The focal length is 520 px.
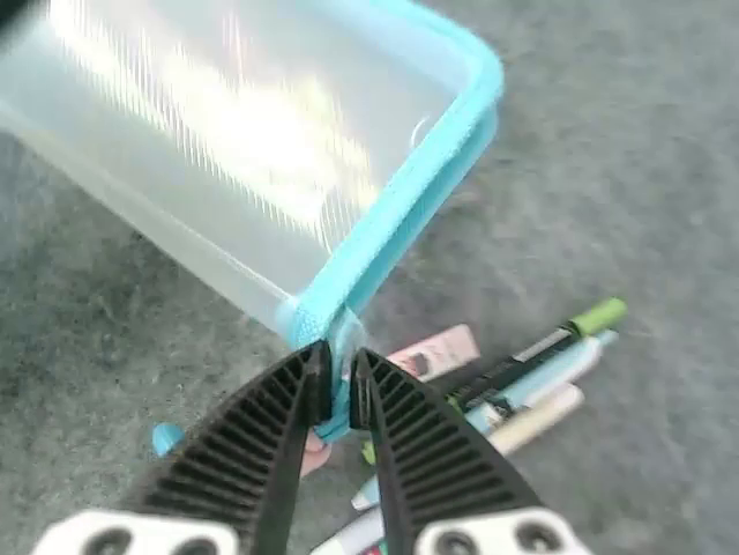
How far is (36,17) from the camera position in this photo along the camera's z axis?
0.235 metres

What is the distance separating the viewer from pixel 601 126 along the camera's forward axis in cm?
26.8

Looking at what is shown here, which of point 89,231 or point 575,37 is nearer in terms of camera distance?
point 89,231

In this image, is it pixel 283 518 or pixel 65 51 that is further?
pixel 65 51

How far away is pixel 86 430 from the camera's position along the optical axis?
0.724ft

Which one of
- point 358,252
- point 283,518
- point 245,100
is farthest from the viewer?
point 245,100

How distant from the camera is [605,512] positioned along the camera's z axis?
248 millimetres

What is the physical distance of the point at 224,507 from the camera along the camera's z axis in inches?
3.21

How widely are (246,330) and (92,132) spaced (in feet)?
0.357

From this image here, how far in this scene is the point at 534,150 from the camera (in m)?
0.260

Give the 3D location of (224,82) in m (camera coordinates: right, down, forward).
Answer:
(-0.066, -0.083, 0.222)

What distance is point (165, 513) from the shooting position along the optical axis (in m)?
0.077

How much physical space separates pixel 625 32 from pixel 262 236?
0.736ft

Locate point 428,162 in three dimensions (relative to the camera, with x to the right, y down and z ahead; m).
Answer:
(0.015, -0.036, 0.161)

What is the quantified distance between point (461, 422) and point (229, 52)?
0.192 m

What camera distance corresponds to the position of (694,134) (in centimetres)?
27.7

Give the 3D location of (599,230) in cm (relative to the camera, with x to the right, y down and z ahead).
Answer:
(11.0, -2.4, 26.1)

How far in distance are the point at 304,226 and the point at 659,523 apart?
0.220 metres

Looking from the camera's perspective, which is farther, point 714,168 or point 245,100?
point 714,168

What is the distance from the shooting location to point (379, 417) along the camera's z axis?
0.107 meters

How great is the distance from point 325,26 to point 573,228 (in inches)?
5.86

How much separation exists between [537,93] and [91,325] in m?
0.236

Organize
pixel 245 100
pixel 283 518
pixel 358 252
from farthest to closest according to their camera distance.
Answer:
pixel 245 100 → pixel 358 252 → pixel 283 518
